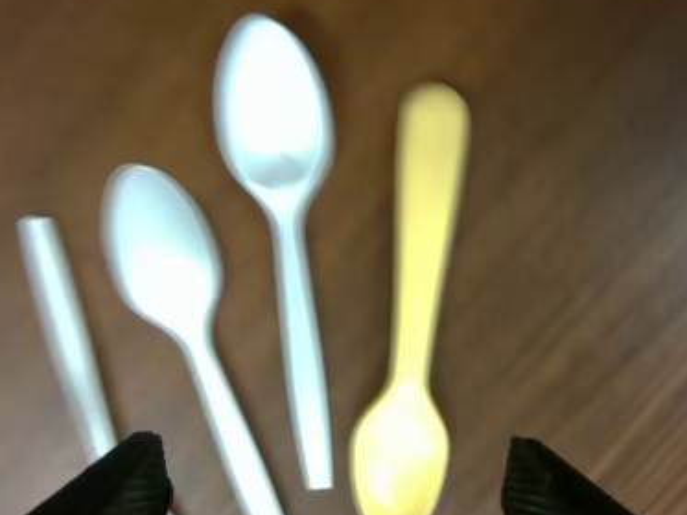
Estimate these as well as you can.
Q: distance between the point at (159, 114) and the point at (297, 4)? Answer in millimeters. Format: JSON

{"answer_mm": 64}

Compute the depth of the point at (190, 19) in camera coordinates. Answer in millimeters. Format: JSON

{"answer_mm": 215}

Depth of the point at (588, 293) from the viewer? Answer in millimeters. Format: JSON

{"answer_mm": 215}

